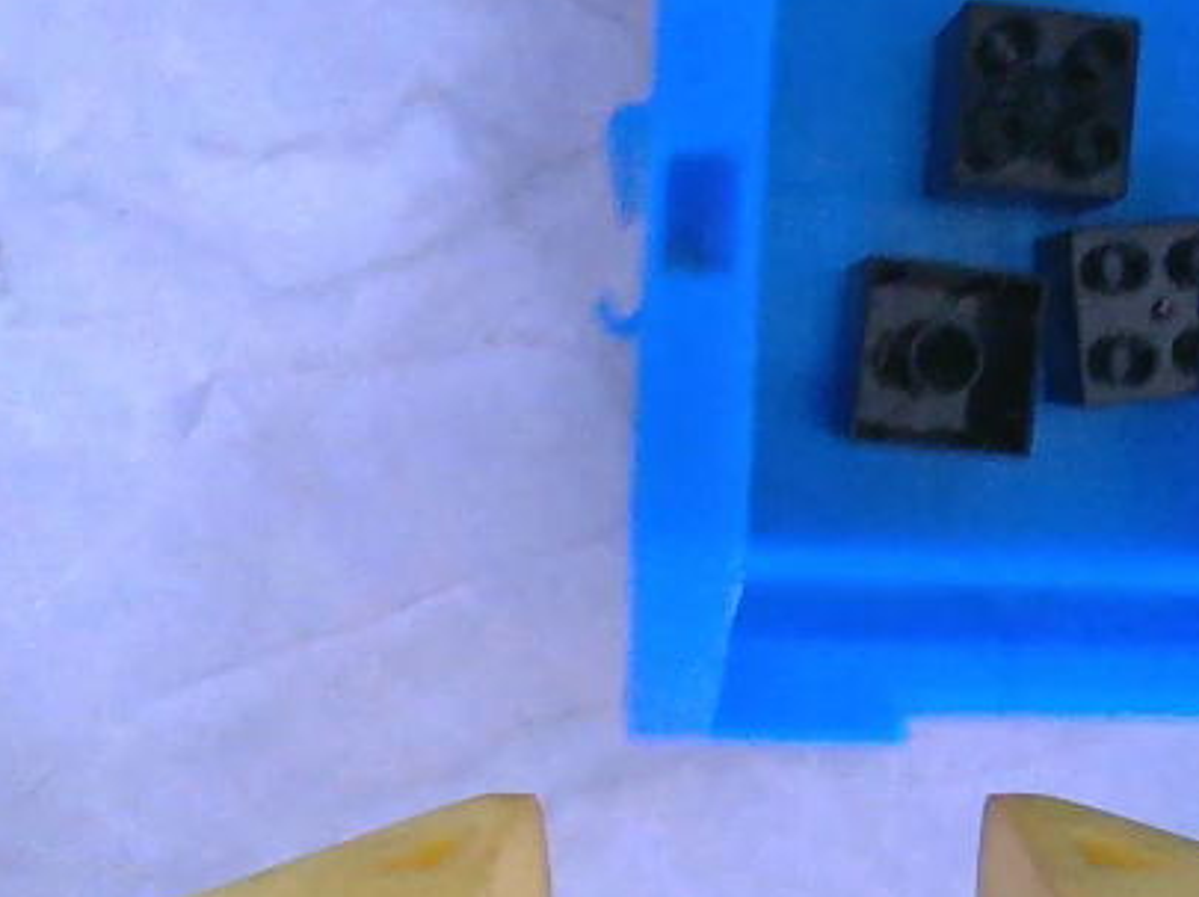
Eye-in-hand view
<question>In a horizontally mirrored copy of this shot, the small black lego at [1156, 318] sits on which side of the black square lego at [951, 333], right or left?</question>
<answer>left</answer>
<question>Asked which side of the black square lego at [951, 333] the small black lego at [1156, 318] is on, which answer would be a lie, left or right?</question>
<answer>left</answer>
